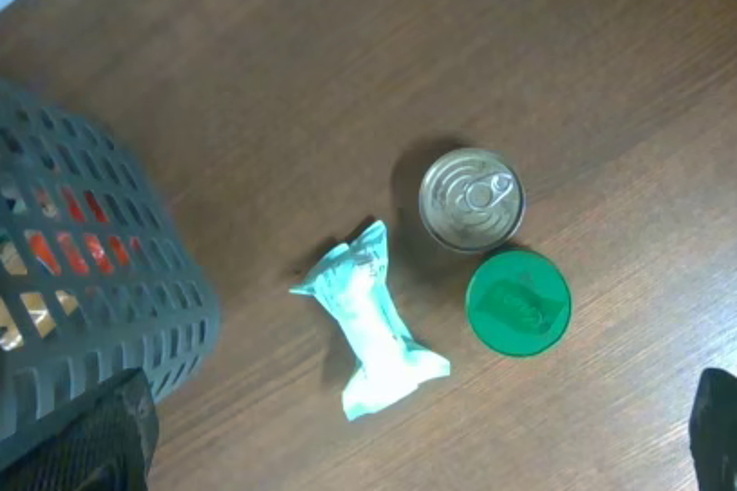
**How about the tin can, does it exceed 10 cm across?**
No

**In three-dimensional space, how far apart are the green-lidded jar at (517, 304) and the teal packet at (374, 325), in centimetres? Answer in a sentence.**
It comes to 11.0 cm.

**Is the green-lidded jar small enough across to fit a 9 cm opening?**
Yes

